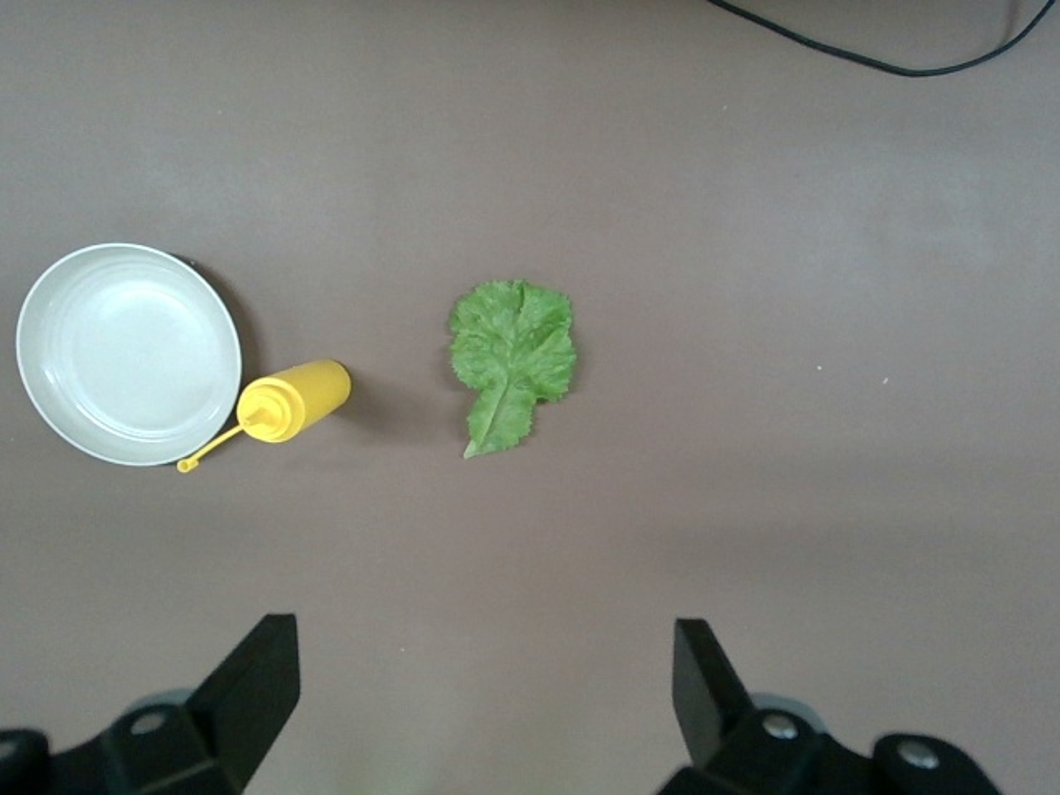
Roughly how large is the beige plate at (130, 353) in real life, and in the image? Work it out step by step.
Actual span: about 19.6 cm
Edges: (17, 355), (240, 355)
Span in the image = 240 - 17 = 223 px
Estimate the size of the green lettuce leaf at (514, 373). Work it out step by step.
Actual span: about 14.2 cm
Edges: (505, 281), (522, 439)
Span in the image = sqrt((522 - 505)^2 + (439 - 281)^2) = 159 px
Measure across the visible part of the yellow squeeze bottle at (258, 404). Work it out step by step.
Actual span: about 4.4 cm
Edges: (251, 382), (271, 442)
Span in the image = sqrt((271 - 251)^2 + (442 - 382)^2) = 63 px
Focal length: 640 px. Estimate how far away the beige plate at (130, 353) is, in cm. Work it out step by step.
Depth = focal length * actual span / span in the image = 640 * 19.6 / 223 = 56.3 cm
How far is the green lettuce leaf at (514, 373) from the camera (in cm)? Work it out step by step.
Depth = focal length * actual span / span in the image = 640 * 14.2 / 159 = 57.2 cm
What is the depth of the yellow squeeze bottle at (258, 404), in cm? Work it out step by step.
Depth = focal length * actual span / span in the image = 640 * 4.4 / 63 = 44.7 cm
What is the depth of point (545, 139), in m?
0.559
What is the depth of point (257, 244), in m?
0.572
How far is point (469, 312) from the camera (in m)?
0.570
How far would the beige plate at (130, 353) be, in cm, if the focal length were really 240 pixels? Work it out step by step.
Depth = focal length * actual span / span in the image = 240 * 19.6 / 223 = 21.1 cm
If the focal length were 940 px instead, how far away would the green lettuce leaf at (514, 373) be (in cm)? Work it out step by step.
Depth = focal length * actual span / span in the image = 940 * 14.2 / 159 = 83.9 cm
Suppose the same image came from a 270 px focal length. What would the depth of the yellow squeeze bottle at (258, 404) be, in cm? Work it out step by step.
Depth = focal length * actual span / span in the image = 270 * 4.4 / 63 = 18.9 cm
